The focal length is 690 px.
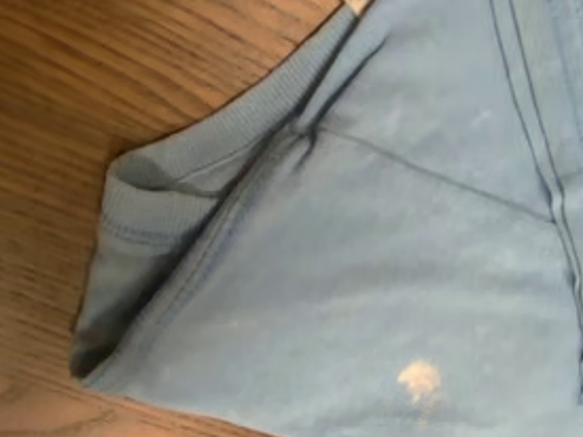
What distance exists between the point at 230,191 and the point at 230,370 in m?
0.059

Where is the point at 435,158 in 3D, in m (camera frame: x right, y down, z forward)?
(0.042, -0.018, 0.210)

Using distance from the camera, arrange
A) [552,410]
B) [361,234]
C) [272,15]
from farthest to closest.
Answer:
[552,410] > [361,234] > [272,15]

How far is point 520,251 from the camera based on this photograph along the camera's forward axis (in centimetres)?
22.4

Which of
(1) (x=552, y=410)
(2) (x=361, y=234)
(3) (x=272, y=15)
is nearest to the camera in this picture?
(3) (x=272, y=15)

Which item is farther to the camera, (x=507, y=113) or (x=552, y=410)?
(x=552, y=410)

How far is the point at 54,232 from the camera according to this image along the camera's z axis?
7.91 inches

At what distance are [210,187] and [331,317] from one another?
5.7 cm

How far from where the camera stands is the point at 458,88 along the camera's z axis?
205 mm

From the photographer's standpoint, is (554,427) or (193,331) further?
(554,427)

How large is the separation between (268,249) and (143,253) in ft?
0.124

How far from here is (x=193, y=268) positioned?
0.206 meters

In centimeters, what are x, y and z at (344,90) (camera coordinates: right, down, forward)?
(1.5, -3.6, 20.1)

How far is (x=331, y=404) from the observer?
231 mm

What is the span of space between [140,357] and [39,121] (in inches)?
3.06

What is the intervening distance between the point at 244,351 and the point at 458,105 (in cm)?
9.9

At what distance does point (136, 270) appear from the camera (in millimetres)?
206

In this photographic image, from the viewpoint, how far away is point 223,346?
0.216 m

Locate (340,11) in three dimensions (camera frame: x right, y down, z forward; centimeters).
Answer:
(1.3, -5.6, 19.5)

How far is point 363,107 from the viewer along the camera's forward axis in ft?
0.664

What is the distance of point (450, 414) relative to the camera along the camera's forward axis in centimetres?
24.1

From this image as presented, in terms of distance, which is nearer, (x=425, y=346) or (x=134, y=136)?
(x=134, y=136)

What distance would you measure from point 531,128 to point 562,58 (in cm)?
2.1
